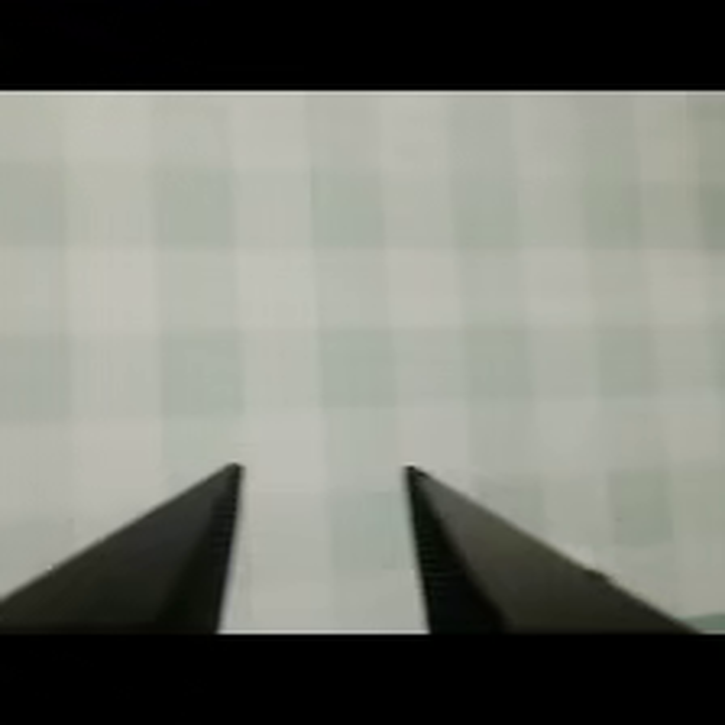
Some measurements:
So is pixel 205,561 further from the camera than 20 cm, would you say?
No
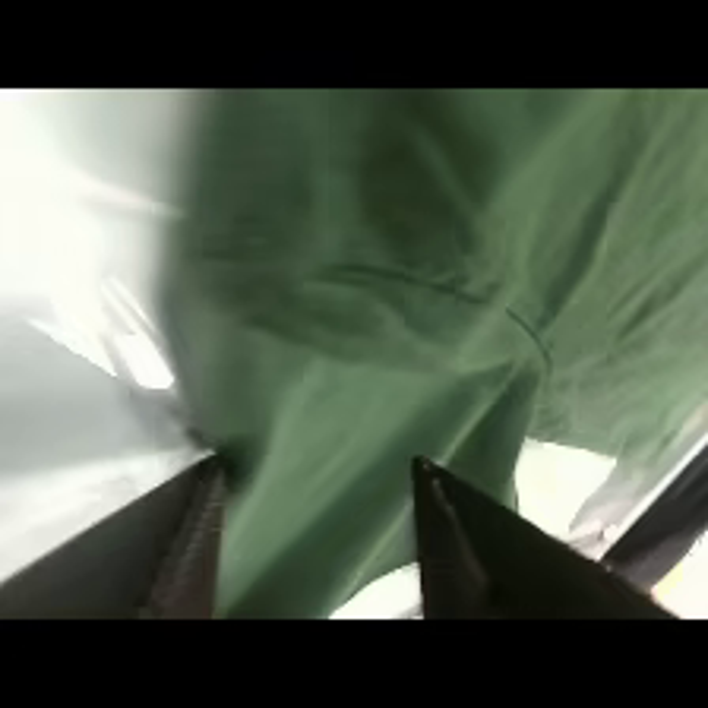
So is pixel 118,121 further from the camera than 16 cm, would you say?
No
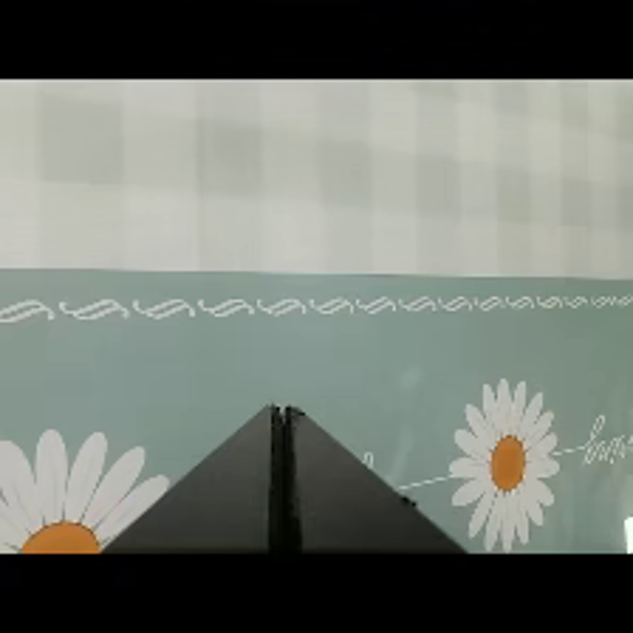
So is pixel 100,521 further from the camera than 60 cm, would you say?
No
